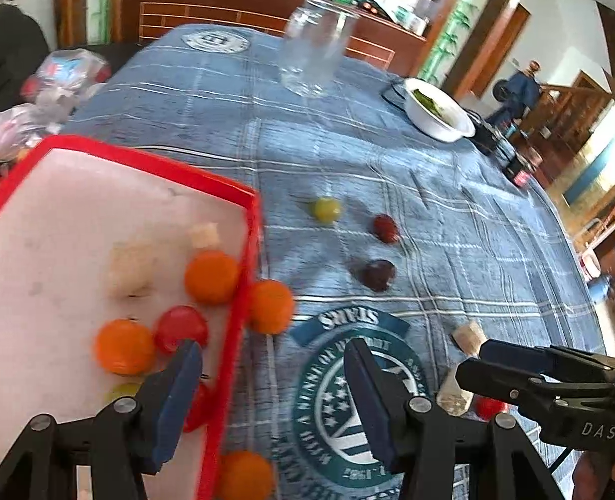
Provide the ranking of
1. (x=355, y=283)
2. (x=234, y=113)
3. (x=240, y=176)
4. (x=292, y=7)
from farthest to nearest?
(x=292, y=7)
(x=234, y=113)
(x=240, y=176)
(x=355, y=283)

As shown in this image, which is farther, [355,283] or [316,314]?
[355,283]

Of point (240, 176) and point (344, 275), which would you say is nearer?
point (344, 275)

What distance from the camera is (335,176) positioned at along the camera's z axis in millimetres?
316

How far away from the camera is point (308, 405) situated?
183 mm

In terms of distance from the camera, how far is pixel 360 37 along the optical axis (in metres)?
0.94

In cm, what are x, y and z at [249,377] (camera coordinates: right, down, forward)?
(-3.5, 8.0, 17.9)

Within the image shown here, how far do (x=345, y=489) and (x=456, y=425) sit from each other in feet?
0.44

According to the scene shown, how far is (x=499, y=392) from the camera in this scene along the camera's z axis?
4.98 inches

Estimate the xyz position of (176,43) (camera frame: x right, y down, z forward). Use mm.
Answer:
(-217, -371, 415)

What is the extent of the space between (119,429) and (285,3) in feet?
3.85

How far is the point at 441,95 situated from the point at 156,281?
0.59 meters

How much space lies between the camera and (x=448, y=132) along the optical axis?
1.518ft

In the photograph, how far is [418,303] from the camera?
26.3 cm

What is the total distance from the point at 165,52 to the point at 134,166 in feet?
1.05

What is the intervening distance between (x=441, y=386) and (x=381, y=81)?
60.2 cm

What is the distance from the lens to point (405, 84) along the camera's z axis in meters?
0.47

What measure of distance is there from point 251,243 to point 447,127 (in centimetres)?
41.2

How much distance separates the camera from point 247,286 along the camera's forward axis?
0.18 meters

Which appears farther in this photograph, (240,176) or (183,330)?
(240,176)

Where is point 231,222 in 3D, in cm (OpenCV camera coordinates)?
(-6.0, -2.2, 23.6)

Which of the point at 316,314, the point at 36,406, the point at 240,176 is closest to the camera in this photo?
the point at 36,406

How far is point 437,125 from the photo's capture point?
0.45 metres
